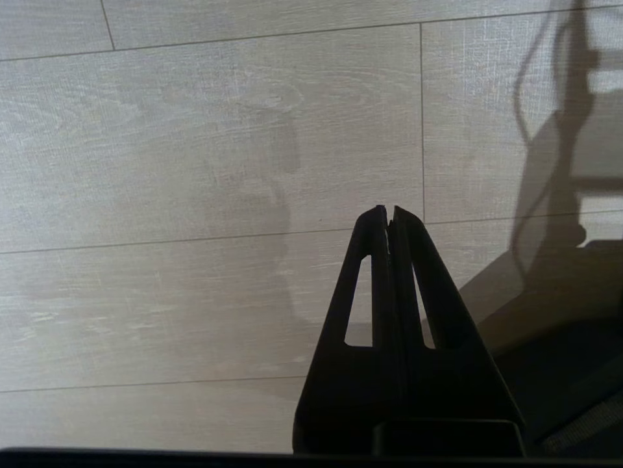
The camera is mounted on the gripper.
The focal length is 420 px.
### please estimate depth for the spot at column 376, row 152
Answer in inches. Format: JSON
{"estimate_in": 16.7}

### Between the spot at column 211, row 129 and the spot at column 247, row 129, what's the distance? Answer in inches. Format: JSON
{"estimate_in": 1.4}

### From the camera, how far is the spot at column 84, row 375? Answer in inches. Format: JSON
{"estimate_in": 22.7}

### How far does the camera sit from the spot at column 211, row 129? Answer in inches. Format: JSON
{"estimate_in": 17.1}

